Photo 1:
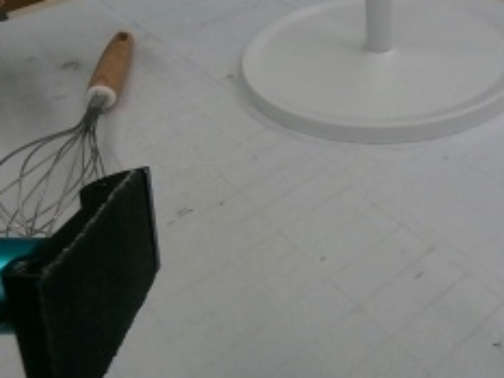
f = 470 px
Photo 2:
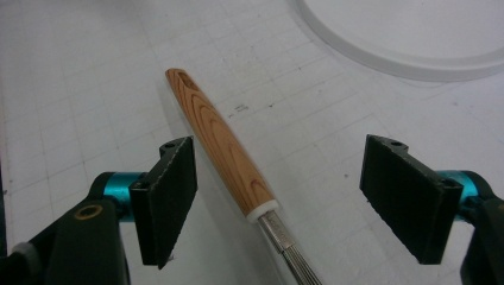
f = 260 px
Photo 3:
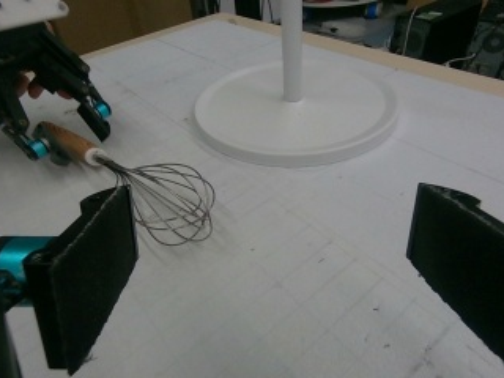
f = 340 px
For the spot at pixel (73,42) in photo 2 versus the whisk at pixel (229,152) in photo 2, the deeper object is the spot at pixel (73,42) in photo 2.
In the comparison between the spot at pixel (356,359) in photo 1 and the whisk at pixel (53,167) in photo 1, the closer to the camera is the spot at pixel (356,359) in photo 1.
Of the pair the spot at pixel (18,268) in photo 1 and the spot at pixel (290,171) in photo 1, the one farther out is the spot at pixel (290,171) in photo 1.
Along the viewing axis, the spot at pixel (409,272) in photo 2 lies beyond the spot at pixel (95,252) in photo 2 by 3.4 inches.
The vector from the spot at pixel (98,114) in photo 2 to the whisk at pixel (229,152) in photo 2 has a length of 4.3 inches.
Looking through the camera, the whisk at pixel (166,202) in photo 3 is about 10.5 inches away.
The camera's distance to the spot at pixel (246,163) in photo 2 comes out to 5.6 inches.
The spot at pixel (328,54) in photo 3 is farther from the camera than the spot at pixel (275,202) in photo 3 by 8.6 inches.
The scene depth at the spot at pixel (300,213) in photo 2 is 5.9 inches.
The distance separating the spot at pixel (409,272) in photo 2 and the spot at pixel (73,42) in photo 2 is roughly 11.6 inches.
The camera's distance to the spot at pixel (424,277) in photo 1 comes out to 8.0 inches.
